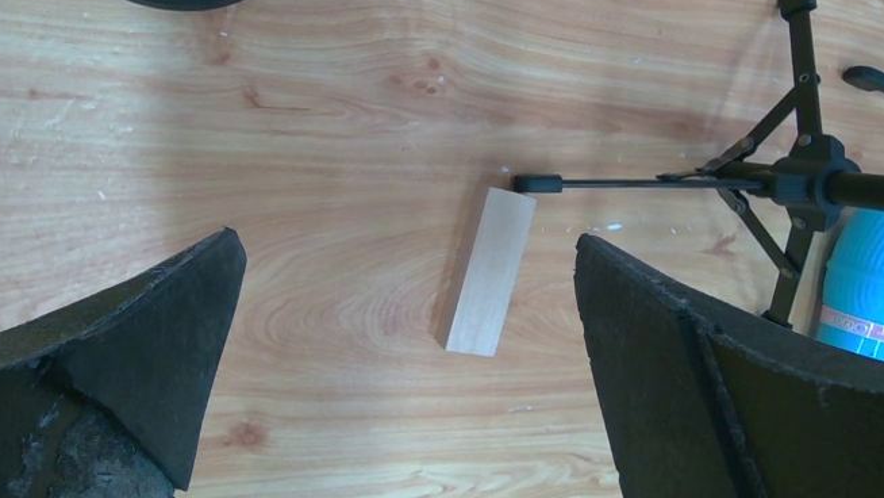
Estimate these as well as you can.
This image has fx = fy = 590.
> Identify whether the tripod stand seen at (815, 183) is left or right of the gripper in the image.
Right, I think.
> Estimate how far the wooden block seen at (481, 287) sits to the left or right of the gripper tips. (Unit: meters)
Probably 0.033 m right.
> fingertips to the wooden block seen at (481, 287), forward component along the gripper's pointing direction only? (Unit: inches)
Looks like 1.8 in.
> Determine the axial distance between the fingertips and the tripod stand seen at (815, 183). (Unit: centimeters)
The tripod stand seen at (815, 183) is 7.0 cm ahead.
